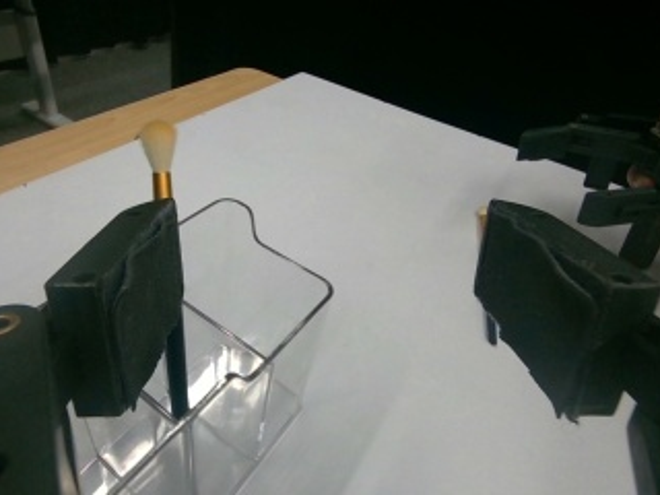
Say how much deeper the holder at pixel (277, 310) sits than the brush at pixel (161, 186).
~4.4 cm

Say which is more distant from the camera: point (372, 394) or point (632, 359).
point (372, 394)

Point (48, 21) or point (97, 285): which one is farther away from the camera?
point (48, 21)

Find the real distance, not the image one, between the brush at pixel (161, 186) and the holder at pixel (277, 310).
~7.6 cm

